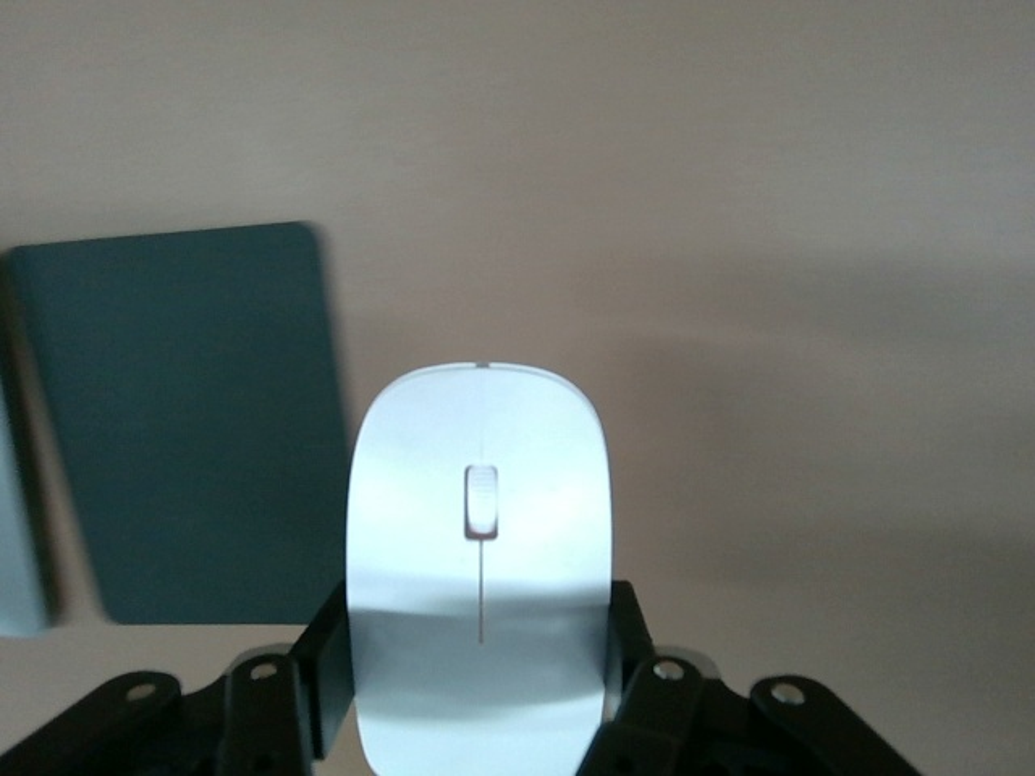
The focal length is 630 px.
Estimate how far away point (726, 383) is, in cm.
28.2
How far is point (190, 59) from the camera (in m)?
0.268
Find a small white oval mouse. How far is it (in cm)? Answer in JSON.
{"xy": [479, 524], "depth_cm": 13.2}
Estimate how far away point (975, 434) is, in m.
0.278
